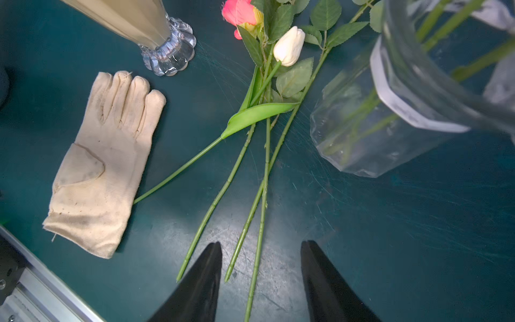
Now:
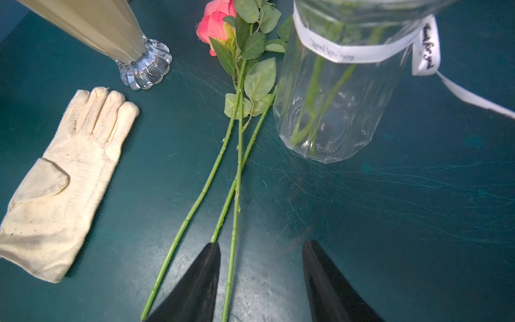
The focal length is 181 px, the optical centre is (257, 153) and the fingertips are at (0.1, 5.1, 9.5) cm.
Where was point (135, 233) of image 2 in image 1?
[172, 220]
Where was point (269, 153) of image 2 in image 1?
[300, 156]
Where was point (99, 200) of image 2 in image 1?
[136, 187]
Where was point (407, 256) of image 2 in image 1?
[421, 262]
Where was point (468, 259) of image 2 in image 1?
[477, 270]
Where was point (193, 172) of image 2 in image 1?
[224, 169]
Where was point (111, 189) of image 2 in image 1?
[146, 178]
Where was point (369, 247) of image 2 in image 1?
[388, 252]
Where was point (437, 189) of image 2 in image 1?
[461, 206]
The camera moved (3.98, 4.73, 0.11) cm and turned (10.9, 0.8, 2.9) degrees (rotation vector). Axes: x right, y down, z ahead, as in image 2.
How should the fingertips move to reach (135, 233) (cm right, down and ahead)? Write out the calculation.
In image 1: (172, 220)
Lens distortion: small
Without the rotation = (172, 220) rotated by (-10.9, -0.8, -2.9) degrees = (165, 268)
Shift in y = 268 - 233 = 35 px
Pixels from centre = 268 - 153 = 115 px
Depth = (focal length * move down - pixels from centre * move ahead) / shift = (181 * 4.73 - 115 * 0.11) / 35 = (856.13 - 12.65) / 35 = 843.48 / 35 = 24.1 cm
Right of the camera: about -16.3 cm
Down from the camera: about 10.0 cm
From the fingertips = (right, down, depth) - fingertips = (-16.3, 10.0, 24.1) - (0.1, 5.1, 9.5) = (-16.4, 4.9, 14.6) cm
Between the fingers? no
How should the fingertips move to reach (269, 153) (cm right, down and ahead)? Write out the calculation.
In image 1: (300, 156)
Lens distortion: small
Without the rotation = (300, 156) rotated by (-10.9, -0.8, -2.9) degrees = (299, 189)
Shift in y = 189 - 153 = 36 px
Pixels from centre = 189 - 153 = 36 px
Depth = (focal length * move down - pixels from centre * move ahead) / shift = (181 * 4.73 - 36 * 0.11) / 36 = (856.13 - 3.96) / 36 = 852.17 / 36 = 23.7 cm
Right of the camera = (x - centre x) * depth / focal length = (269 - 257) * 23.7 / 181 = 1.6 cm
Down from the camera = (y - centre y) * depth / focal length = (153 - 153) * 23.7 / 181 = 0.0 cm
From the fingertips = (right, down, depth) - fingertips = (1.6, 0.0, 23.7) - (0.1, 5.1, 9.5) = (1.5, -5.1, 14.2) cm
Between the fingers? no
